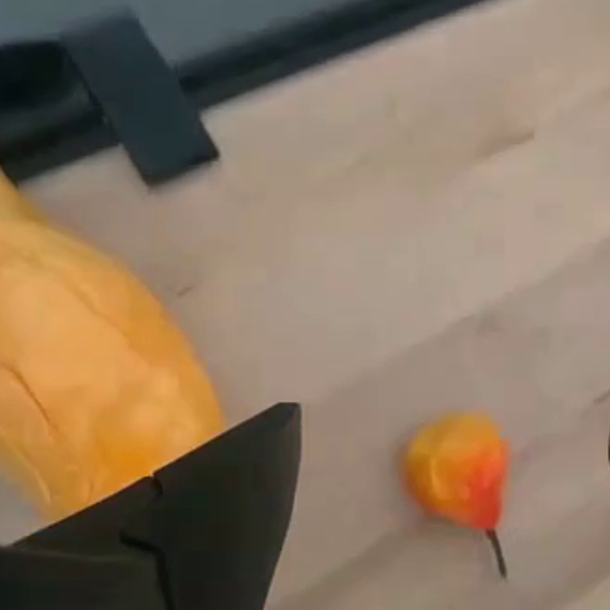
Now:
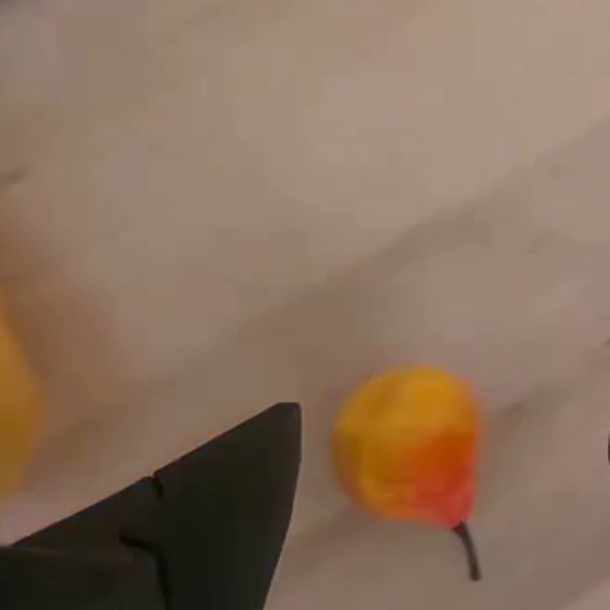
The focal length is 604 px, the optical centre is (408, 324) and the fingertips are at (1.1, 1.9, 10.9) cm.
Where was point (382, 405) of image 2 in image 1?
[441, 435]
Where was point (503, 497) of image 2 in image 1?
[521, 513]
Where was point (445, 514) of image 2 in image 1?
[483, 521]
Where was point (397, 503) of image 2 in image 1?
[453, 503]
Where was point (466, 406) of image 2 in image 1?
[498, 437]
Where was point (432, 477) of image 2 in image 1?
[475, 490]
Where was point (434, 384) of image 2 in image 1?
[477, 420]
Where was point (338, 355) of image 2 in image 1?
[407, 405]
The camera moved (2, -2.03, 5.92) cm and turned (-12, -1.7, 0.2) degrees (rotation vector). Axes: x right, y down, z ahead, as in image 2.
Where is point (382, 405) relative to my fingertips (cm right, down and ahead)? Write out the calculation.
Same point in image 1: (441, 435)
Lens distortion: small
Corrected for the turn = (441, 435) rotated by (12, 1.7, -0.2) degrees = (459, 307)
Disparity in y = 307 - 405 = -98 px
Pixels from centre = 307 - 324 = -17 px
Depth = (focal length × move down - pixels from centre × move ahead) / disparity = (604 × (-2.03) - (-17) × 5.92) / (-98) = (-1226.12 - (-100.64)) / (-98) = -1125.48 / (-98) = 11.5 cm
Right of the camera = (x - centre x) × depth / focal length = (382 - 408) × 11.5 / 604 = -0.5 cm
Down from the camera = (y - centre y) × depth / focal length = (405 - 324) × 11.5 / 604 = 1.5 cm
From the fingertips = (right, down, depth) - fingertips = (-0.5, 1.5, 11.5) - (1.1, 1.9, 10.9) = (-1.6, -0.4, 0.6) cm
Is that point where the fingertips would close? maybe
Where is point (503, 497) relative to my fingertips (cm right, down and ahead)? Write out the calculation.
Same point in image 1: (521, 513)
Lens distortion: small
Corrected for the turn = (521, 513) rotated by (12, 1.7, -0.2) degrees = (535, 381)
Disparity in y = 381 - 497 = -116 px
Pixels from centre = 381 - 324 = 57 px
Depth = (focal length × move down - pixels from centre × move ahead) / disparity = (604 × (-2.03) - 57 × 5.92) / (-116) = (-1226.12 - 337.44) / (-116) = -1563.56 / (-116) = 13.5 cm
Right of the camera = (x - centre x) × depth / focal length = (503 - 408) × 13.5 / 604 = 2.1 cm
Down from the camera = (y - centre y) × depth / focal length = (497 - 324) × 13.5 / 604 = 3.9 cm
From the fingertips = (right, down, depth) - fingertips = (2.1, 3.9, 13.5) - (1.1, 1.9, 10.9) = (1.0, 2.0, 2.6) cm
Is that point where the fingertips would close? no
